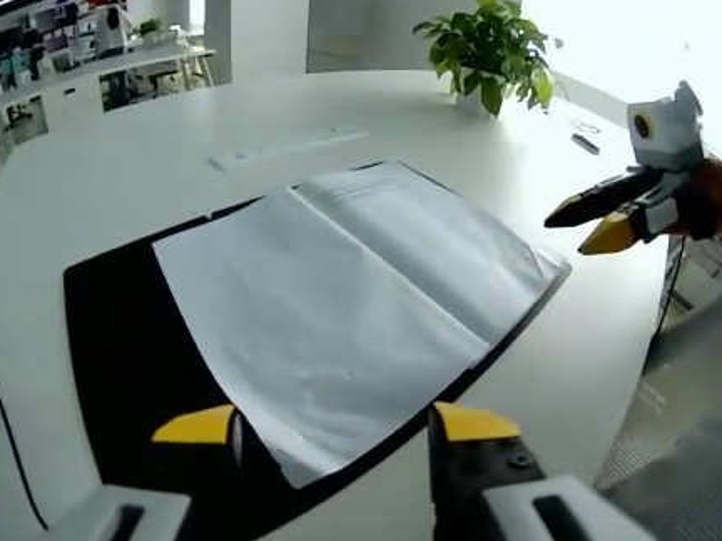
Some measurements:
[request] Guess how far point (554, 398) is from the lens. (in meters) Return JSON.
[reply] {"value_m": 0.244}
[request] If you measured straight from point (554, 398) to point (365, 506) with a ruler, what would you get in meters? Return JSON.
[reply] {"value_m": 0.171}
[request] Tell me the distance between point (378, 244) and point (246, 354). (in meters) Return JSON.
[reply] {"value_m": 0.171}
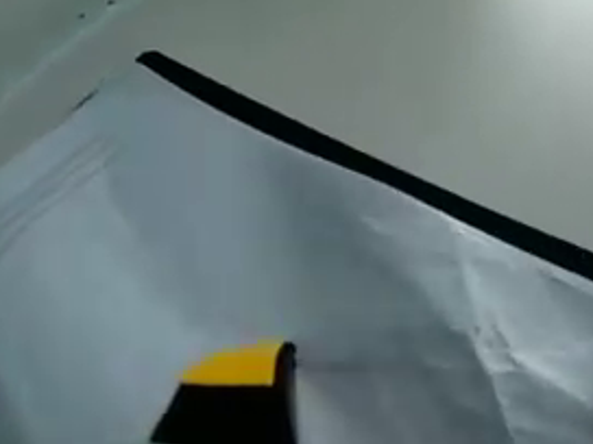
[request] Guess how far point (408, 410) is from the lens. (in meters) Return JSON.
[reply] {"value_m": 0.114}
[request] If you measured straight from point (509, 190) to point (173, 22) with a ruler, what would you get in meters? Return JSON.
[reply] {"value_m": 0.266}
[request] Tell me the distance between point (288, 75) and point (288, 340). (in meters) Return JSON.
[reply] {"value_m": 0.146}
